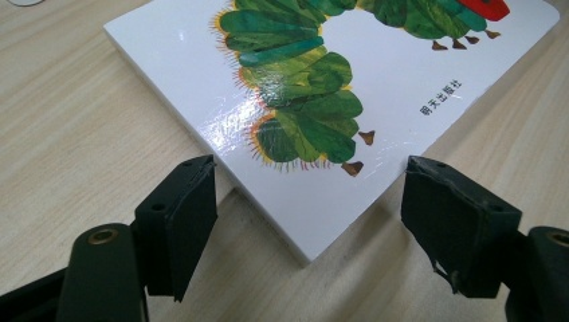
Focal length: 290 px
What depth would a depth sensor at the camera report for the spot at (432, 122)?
3.9 in
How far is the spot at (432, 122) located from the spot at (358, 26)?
2.1 in
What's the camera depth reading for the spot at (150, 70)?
4.0 in
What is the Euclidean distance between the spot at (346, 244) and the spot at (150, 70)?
3.6 in
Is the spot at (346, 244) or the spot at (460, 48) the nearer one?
the spot at (346, 244)
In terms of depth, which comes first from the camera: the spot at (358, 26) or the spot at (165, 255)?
the spot at (165, 255)
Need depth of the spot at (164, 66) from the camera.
4.1 in
